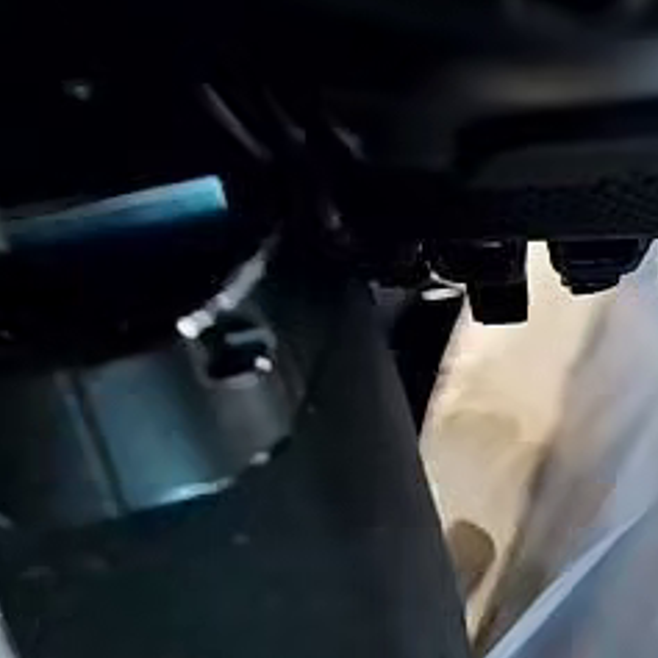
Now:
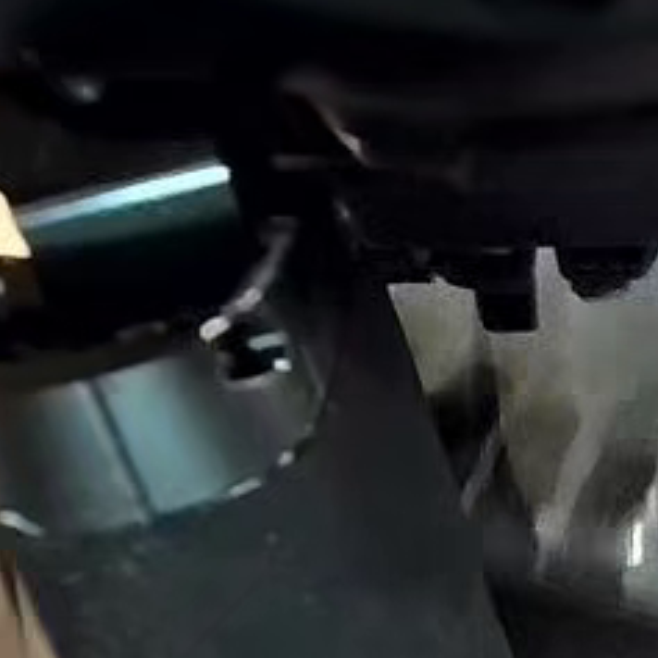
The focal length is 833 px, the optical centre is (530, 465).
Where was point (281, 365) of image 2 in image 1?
on the gripper
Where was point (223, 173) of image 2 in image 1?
moved
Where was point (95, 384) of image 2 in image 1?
on the gripper
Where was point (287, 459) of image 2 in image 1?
on the gripper
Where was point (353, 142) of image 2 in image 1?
on the gripper
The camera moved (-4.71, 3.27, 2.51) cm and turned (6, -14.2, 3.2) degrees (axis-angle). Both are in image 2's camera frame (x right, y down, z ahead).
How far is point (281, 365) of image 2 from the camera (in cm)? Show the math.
Match in image 1: it moves with the camera, so can't triangulate
Depth ≈ 5.6 cm
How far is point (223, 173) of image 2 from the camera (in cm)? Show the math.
Match in image 1: it moved, so can't triangulate
Depth ≈ 5.3 cm
